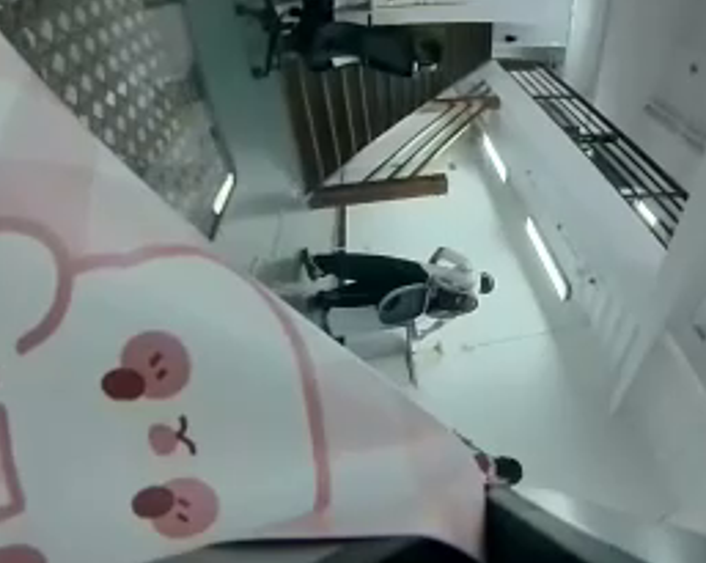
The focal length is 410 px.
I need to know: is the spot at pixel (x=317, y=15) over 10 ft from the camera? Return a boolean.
false
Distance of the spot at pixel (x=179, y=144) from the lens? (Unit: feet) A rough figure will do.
about 3 ft
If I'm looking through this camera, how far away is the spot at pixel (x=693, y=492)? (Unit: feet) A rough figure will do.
about 6 ft
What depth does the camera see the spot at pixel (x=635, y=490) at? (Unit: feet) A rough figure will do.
about 8 ft
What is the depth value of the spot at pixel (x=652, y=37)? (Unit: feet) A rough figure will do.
about 15 ft
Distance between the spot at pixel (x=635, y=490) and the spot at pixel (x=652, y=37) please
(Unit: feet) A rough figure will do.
about 21 ft
